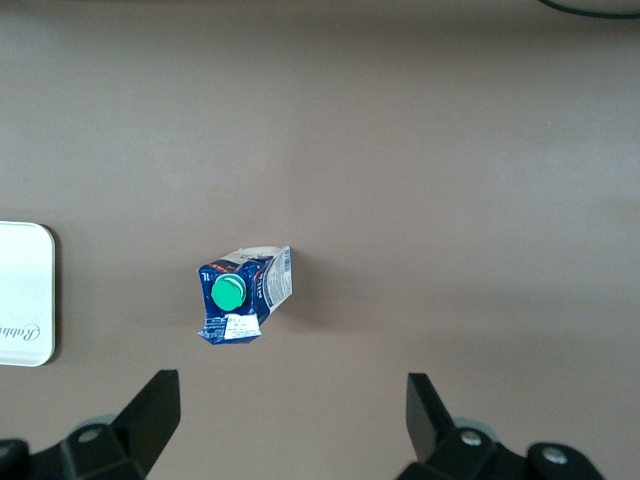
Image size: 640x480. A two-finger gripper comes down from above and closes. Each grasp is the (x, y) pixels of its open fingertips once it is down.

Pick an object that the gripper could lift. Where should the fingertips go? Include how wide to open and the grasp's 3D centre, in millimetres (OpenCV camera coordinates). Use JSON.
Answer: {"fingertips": [[201, 313], [275, 321]], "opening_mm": 77, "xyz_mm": [-87, 78, 398]}

